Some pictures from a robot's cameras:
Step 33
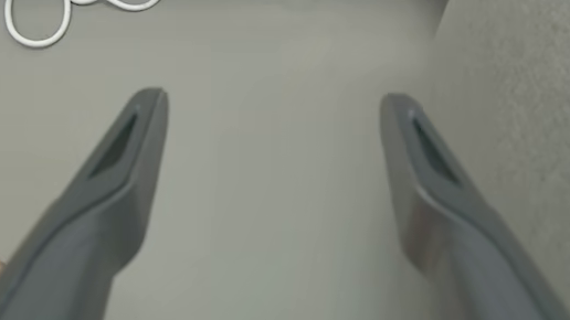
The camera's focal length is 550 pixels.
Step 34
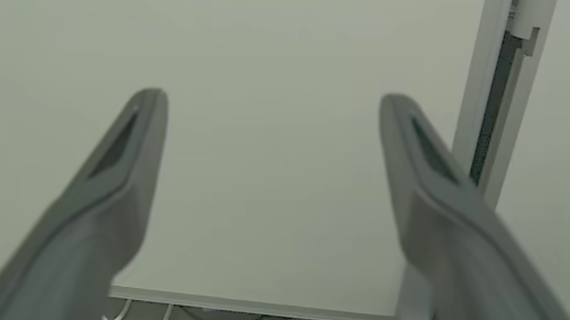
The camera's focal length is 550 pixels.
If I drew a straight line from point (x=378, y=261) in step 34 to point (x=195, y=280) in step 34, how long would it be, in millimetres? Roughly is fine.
Approximately 249 millimetres

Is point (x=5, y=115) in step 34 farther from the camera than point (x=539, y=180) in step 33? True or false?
True

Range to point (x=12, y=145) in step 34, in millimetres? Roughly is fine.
Approximately 682 millimetres

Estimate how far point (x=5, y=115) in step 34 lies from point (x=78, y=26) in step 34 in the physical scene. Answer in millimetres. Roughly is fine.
Approximately 156 millimetres

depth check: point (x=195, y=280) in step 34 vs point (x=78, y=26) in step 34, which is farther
Point (x=195, y=280) in step 34

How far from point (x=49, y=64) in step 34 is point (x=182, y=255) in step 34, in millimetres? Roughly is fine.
Approximately 303 millimetres

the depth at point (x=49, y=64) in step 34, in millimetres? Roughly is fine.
Approximately 630 millimetres

